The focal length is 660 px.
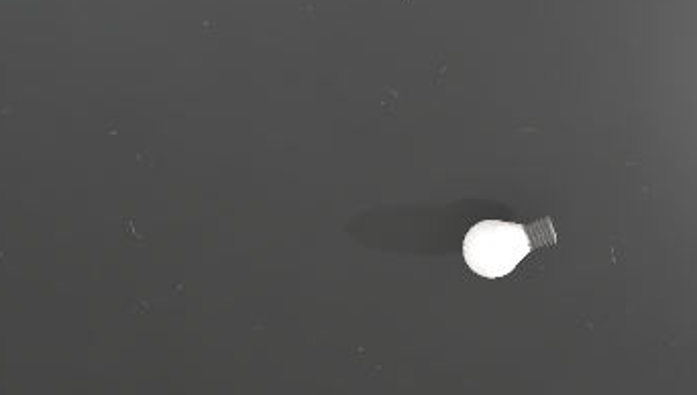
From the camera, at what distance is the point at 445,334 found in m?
0.434

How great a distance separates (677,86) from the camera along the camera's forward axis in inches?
13.77

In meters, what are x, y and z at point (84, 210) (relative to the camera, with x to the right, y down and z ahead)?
(-0.163, 0.005, 0.390)

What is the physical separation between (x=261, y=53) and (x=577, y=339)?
0.930 feet

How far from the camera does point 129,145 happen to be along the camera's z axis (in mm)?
370

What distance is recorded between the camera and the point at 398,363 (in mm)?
446

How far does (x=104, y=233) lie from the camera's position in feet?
1.305

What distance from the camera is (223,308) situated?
0.425m

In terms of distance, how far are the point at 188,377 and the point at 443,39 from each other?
291mm

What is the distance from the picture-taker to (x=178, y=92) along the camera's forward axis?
0.356m

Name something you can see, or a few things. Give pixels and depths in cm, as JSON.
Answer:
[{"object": "bulb", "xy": [504, 245], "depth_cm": 36.6}]

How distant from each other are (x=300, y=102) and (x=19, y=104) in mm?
166

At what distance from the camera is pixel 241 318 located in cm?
42.9

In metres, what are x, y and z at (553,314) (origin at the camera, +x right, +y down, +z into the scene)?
(0.138, 0.077, 0.426)
